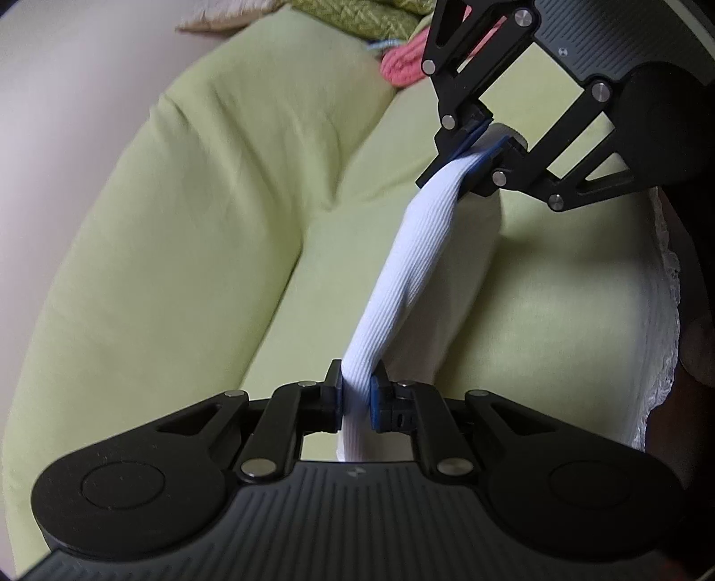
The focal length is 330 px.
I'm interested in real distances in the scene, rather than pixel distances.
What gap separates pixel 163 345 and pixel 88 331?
0.18 m

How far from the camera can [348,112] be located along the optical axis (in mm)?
820

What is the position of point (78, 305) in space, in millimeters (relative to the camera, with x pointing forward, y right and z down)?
(527, -605, 31)

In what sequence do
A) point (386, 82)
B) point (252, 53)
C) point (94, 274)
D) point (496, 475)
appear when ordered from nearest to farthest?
point (496, 475) → point (94, 274) → point (252, 53) → point (386, 82)

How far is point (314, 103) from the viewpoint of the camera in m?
0.77

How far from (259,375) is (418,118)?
0.67 meters

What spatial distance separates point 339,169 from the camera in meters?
0.83

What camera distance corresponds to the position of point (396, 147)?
27.14 inches

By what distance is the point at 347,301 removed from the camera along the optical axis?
0.54 metres

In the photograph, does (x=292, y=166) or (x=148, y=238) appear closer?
(x=148, y=238)

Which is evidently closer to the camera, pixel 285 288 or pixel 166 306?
pixel 166 306

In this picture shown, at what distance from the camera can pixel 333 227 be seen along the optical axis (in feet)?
2.40

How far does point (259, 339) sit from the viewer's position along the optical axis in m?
0.74

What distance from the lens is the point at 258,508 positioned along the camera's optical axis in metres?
0.05

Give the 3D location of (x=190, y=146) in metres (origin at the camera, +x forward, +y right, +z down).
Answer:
(0.633, -0.383, -0.325)

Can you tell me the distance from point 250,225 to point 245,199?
61mm

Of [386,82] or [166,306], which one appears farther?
[386,82]

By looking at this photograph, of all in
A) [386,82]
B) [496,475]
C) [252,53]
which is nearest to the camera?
[496,475]

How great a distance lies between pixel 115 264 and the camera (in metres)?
0.57

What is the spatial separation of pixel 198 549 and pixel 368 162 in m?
0.81

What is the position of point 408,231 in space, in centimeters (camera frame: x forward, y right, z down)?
(13.5, 2.0, -2.4)

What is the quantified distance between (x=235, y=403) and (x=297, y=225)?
2.465 feet
